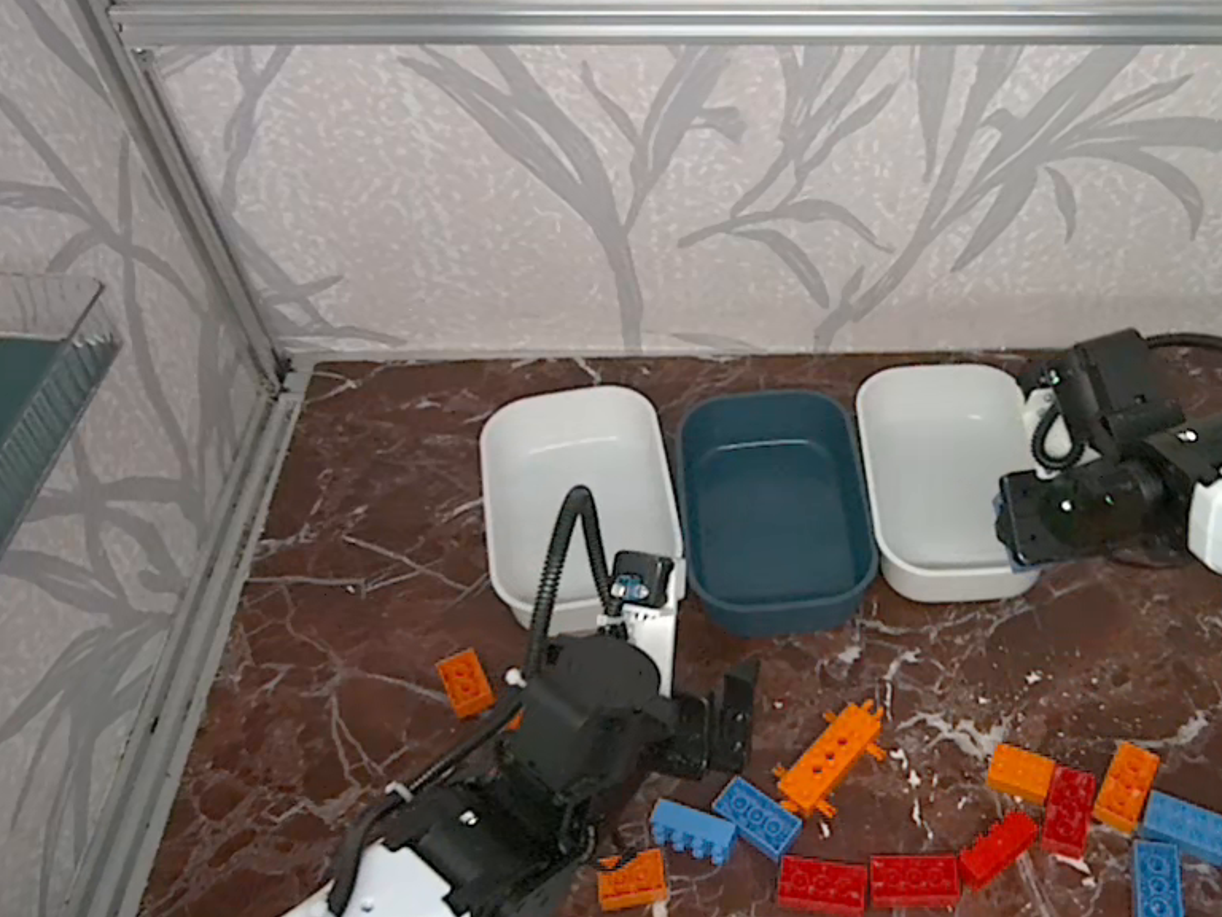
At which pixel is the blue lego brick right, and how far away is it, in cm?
(1175, 823), 89.0 cm
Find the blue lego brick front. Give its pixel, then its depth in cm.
(1159, 887), 86.3 cm
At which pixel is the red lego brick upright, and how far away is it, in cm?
(1071, 796), 91.3 cm
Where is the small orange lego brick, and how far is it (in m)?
(459, 674), 0.974 m
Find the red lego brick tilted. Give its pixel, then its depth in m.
(988, 855), 0.876 m
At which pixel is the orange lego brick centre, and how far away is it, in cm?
(1011, 769), 92.2 cm
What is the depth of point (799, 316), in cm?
123.6
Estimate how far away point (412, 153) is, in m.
1.080
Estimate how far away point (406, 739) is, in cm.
95.5
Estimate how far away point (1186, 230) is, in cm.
116.0
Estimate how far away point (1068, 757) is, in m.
0.949
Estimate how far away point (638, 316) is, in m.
1.236
